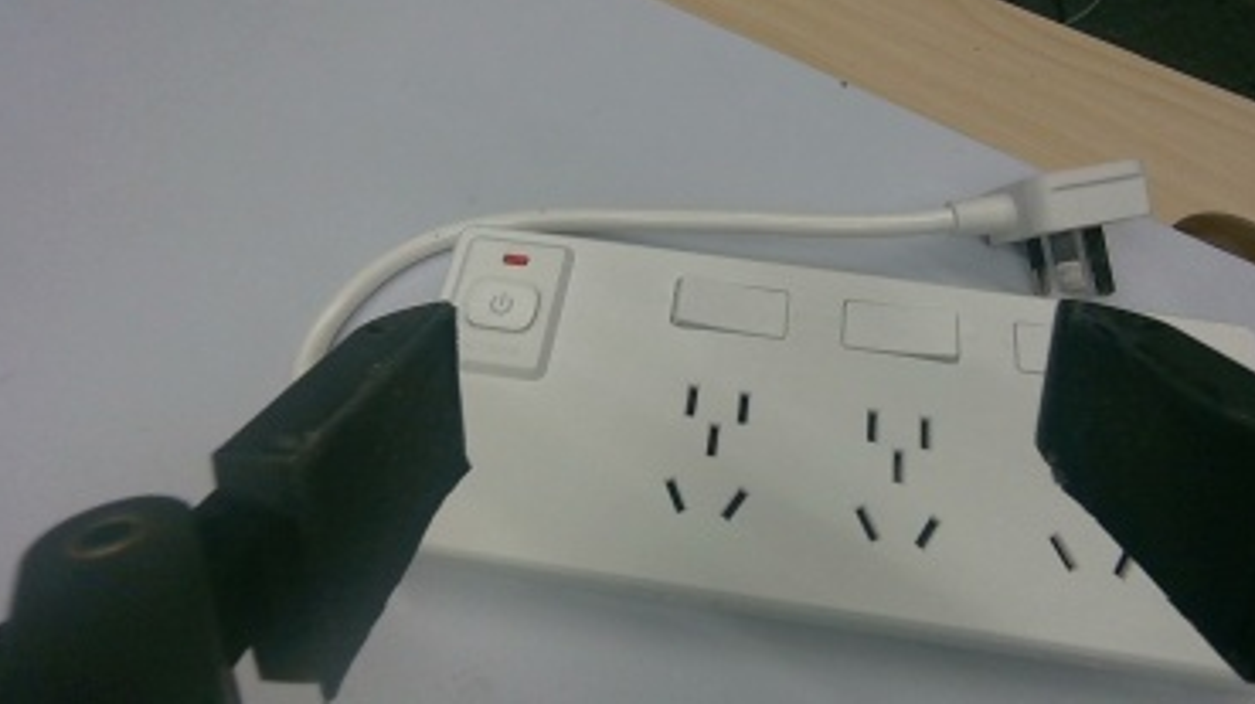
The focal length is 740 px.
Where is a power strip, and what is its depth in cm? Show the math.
Position in the image: (749, 423)
Opposite edges: (818, 618), (867, 278)
Size in the image = √((867 − 818)² + (618 − 278)²) = 344 px
Physical size ≈ 8.6 cm
Distance = focal length × physical size ÷ size in the image = 740 × 8.6 ÷ 344 = 18.5 cm
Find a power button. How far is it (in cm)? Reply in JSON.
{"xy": [501, 300], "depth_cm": 19.3}
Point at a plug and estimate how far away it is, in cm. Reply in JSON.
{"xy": [1052, 212], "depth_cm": 19.9}
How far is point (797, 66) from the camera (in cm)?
26.8
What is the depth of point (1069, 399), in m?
0.091
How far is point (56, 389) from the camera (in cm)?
20.8
